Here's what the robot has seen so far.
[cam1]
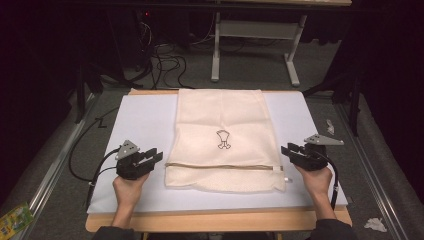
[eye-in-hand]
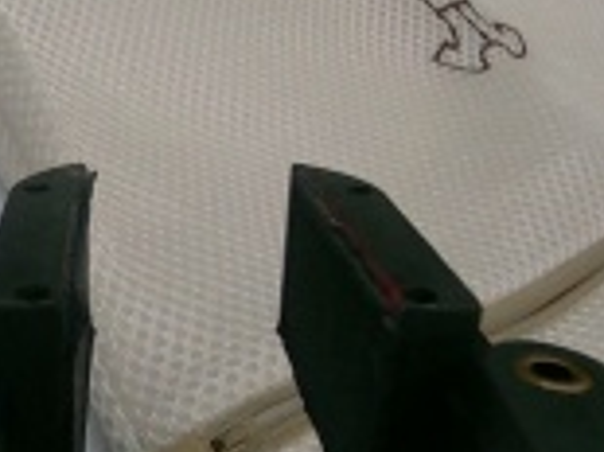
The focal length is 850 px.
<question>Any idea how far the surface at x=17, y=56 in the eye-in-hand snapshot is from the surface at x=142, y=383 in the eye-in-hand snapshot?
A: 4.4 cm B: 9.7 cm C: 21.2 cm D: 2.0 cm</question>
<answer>B</answer>
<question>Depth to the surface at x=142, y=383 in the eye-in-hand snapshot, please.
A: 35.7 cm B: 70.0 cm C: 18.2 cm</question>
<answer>C</answer>
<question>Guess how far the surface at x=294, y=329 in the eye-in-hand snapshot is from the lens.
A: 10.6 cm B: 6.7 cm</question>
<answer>A</answer>
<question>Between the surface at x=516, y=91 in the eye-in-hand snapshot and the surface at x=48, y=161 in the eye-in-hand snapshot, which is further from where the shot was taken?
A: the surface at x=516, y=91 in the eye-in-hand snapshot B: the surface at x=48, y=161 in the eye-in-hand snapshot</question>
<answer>A</answer>
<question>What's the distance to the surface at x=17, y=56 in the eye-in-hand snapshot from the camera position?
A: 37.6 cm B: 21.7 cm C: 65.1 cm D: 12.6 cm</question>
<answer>B</answer>
